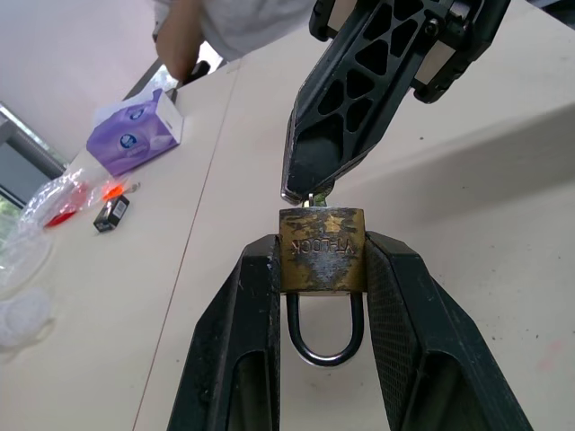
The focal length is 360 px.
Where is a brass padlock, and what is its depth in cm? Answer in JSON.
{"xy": [322, 238], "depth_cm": 9.4}
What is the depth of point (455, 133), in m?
0.262
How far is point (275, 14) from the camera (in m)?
0.745
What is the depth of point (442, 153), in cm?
25.3
